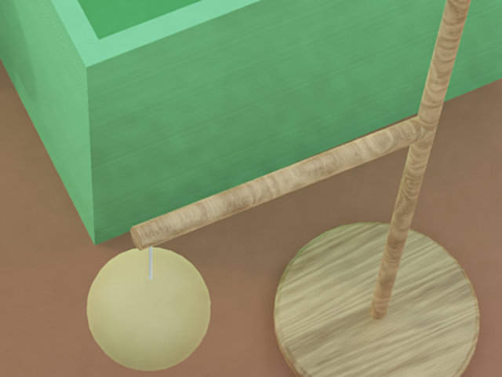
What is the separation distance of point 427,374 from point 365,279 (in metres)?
0.076

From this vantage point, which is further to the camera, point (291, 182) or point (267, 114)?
point (267, 114)

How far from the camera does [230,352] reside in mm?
1216

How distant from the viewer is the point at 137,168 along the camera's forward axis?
46.63 inches

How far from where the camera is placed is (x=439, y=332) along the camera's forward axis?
3.984ft

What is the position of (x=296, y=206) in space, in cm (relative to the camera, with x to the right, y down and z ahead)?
(3.0, 1.2, 126.9)

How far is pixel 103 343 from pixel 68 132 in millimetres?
213

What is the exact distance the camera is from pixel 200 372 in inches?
47.56

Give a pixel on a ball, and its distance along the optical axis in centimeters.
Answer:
[148,309], 98.9 centimeters

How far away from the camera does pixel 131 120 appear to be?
3.705ft

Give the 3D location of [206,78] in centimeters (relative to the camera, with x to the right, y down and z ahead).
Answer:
(-2.6, -6.6, 112.9)

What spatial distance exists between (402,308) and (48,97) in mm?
264

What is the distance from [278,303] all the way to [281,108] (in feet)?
0.412

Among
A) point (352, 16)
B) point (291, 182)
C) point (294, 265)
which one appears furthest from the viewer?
point (294, 265)

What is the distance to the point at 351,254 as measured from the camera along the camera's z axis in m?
1.238

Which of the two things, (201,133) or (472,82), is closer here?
(201,133)

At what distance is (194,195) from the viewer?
4.113 feet

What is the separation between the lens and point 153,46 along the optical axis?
3.509 feet
